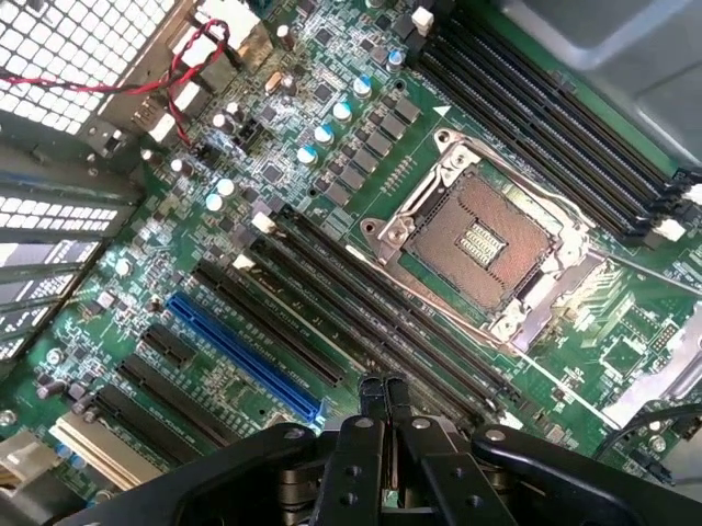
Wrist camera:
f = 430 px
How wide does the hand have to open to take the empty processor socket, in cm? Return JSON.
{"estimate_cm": 5.8}
